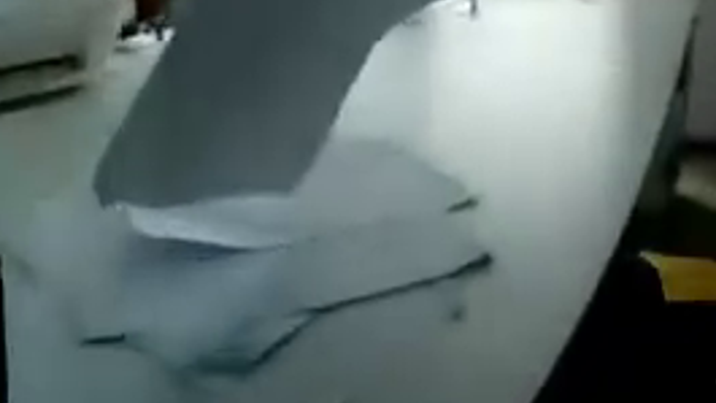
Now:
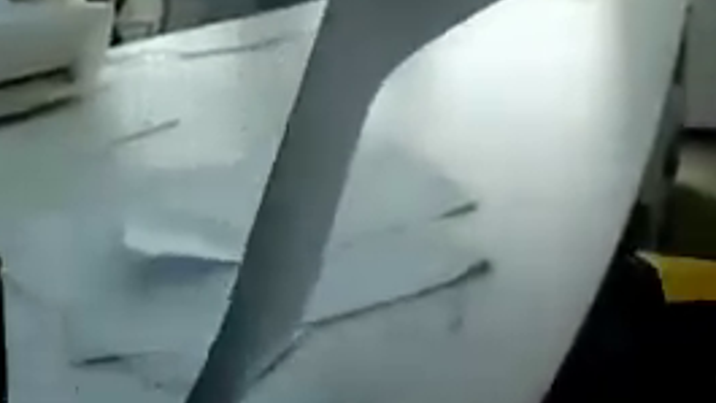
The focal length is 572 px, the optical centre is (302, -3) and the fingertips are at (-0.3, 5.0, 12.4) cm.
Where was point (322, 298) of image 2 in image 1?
[325, 285]
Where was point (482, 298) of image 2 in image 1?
[483, 290]
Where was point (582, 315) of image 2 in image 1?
[581, 309]
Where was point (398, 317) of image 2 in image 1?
[401, 306]
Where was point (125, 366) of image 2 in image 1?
[130, 345]
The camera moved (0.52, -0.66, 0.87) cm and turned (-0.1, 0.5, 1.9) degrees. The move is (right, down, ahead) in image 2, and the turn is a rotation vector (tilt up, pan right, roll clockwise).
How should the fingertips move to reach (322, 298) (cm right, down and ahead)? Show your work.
Match in image 1: (325, 285)
Lens distortion: too large to triangulate
Depth ≈ 33.3 cm
Right of the camera ≈ 1.3 cm
Down from the camera ≈ 19.5 cm
Offset = (right, down, depth) - fingertips = (1.3, 19.5, 33.3) - (-0.3, 5.0, 12.4) = (1.6, 14.5, 20.9) cm
Would the fingertips close on that exact spot? no
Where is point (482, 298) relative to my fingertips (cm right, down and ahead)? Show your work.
Match in image 1: (483, 290)
Lens distortion: too large to triangulate
Depth ≈ 31.2 cm
Right of the camera ≈ 11.4 cm
Down from the camera ≈ 19.0 cm
Offset = (right, down, depth) - fingertips = (11.4, 19.0, 31.2) - (-0.3, 5.0, 12.4) = (11.7, 14.0, 18.8) cm
Would the fingertips close on that exact spot? no
